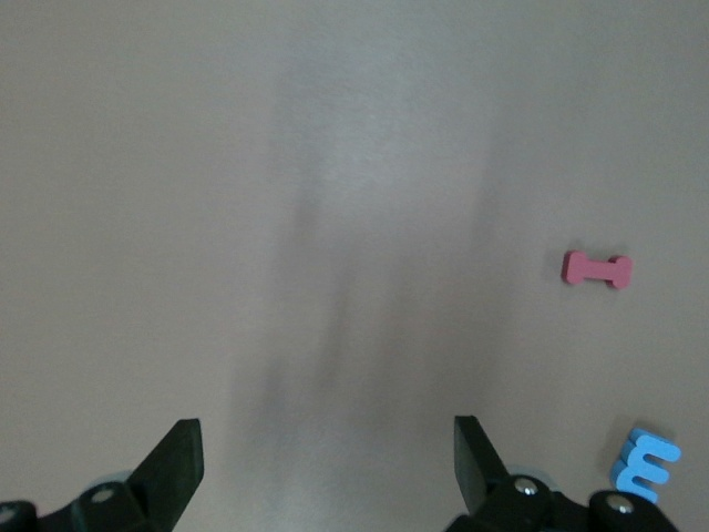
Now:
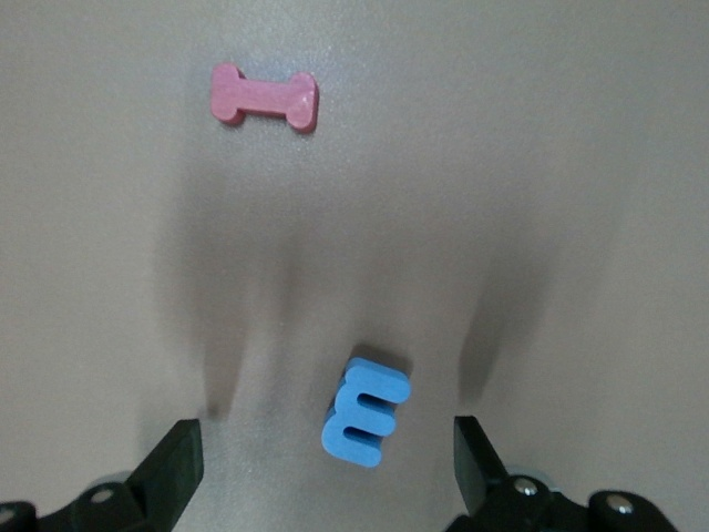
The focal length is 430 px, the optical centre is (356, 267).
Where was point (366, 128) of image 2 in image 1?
[654, 285]
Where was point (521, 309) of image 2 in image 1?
out of view
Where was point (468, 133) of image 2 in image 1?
out of view
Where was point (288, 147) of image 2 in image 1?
[605, 297]
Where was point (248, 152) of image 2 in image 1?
[580, 299]
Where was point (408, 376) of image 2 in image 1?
[672, 442]
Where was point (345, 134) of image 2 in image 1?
[641, 289]
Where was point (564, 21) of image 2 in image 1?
out of view
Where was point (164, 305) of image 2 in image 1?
[516, 391]
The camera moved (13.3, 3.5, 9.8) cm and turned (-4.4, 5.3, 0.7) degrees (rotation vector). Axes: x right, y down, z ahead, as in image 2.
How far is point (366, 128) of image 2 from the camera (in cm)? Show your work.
Same point in image 1: (654, 285)
Lens distortion: small
Without the rotation = (654, 285) rotated by (4.4, -5.3, -0.7) degrees = (599, 249)
Parallax in x = 599 − 366 = 233 px
Pixels from centre = 599 − 356 = 243 px
Depth = (focal length × move right − pixels from centre × move ahead) / parallax = (430 × 13.3 − 243 × 9.8) / 233 = (5719 − 2381.4) / 233 = 3337.6 / 233 = 14.3 cm
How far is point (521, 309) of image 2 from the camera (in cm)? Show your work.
Same point in image 1: out of view, so can't triangulate
Depth ≈ 15.5 cm
